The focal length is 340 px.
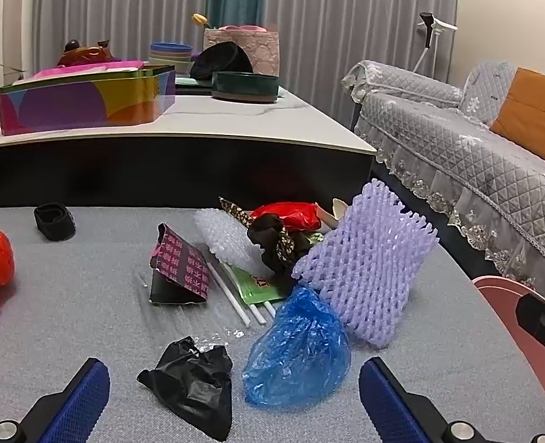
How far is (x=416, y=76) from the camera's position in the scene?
1717mm

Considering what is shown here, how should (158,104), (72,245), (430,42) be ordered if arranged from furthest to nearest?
(430,42)
(158,104)
(72,245)

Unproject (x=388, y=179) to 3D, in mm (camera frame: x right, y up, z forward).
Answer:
(508, 193, 1422)

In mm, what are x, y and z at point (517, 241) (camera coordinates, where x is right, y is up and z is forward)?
(614, -25, 687)

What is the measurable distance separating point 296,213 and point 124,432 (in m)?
0.270

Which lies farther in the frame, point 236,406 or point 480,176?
point 480,176

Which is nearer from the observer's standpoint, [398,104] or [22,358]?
[22,358]

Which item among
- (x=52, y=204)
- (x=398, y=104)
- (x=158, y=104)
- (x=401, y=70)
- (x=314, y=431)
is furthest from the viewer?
(x=401, y=70)

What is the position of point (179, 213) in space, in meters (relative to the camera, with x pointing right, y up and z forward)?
(-0.115, 0.011, 0.415)

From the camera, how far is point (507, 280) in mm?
455

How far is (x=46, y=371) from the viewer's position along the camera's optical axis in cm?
18.6

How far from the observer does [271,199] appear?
440 millimetres

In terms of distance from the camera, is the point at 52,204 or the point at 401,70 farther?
the point at 401,70

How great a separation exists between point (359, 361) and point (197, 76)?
2.464 feet

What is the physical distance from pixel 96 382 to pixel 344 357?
6.84 inches

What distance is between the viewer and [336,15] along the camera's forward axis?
6.430 feet

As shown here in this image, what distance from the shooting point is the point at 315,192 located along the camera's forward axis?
1.455ft

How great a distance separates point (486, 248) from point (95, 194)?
2.989 ft

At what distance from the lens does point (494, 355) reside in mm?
261

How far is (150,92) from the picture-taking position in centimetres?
41.3

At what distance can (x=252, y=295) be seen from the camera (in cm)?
29.0

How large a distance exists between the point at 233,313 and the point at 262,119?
1.105ft

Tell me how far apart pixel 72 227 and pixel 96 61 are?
327 millimetres
